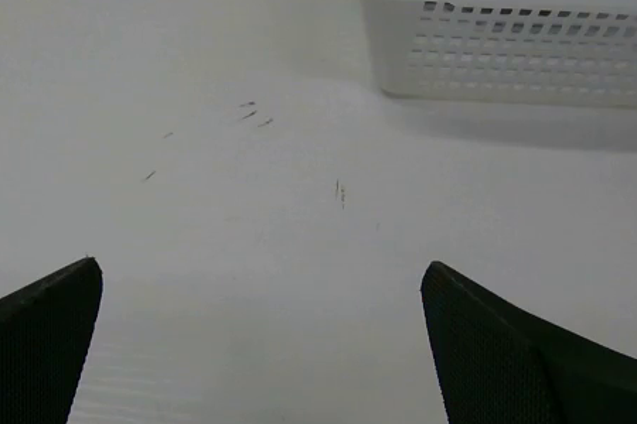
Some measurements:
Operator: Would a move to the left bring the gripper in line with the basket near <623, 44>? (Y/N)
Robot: N.
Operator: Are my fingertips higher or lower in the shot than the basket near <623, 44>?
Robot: Lower.
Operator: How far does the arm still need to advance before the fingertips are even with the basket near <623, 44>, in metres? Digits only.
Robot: 0.194
